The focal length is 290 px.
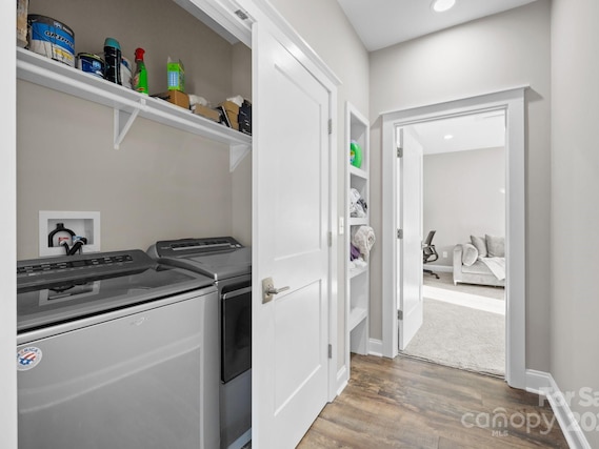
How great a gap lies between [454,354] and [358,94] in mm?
2351

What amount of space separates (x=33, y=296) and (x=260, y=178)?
2.75 feet

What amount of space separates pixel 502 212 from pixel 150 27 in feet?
21.8

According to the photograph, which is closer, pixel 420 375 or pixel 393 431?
pixel 393 431

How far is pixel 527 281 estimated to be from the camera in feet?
6.56

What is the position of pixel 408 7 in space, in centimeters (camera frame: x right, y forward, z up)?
(78, 205, 154)

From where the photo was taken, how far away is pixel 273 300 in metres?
1.32

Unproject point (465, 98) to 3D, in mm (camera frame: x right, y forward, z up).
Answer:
(1262, 2176, 956)

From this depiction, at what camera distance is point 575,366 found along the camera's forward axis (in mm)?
1488

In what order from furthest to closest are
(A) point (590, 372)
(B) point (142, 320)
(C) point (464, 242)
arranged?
(C) point (464, 242) > (A) point (590, 372) > (B) point (142, 320)

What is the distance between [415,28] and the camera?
7.46ft

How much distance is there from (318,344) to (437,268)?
220 inches

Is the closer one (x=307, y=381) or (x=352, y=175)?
(x=307, y=381)

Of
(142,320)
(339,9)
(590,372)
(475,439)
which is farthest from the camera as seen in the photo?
(339,9)

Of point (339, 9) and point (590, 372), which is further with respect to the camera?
point (339, 9)

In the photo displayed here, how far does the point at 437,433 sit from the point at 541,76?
7.81 ft

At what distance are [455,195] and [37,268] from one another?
7.01 meters

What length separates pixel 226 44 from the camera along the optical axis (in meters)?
2.32

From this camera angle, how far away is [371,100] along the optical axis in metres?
2.58

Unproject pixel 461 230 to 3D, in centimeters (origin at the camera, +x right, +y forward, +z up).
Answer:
(361, 639, -14)

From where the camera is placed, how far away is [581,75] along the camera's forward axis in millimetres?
1415

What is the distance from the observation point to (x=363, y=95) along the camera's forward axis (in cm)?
246

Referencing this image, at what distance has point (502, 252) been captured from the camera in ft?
18.0
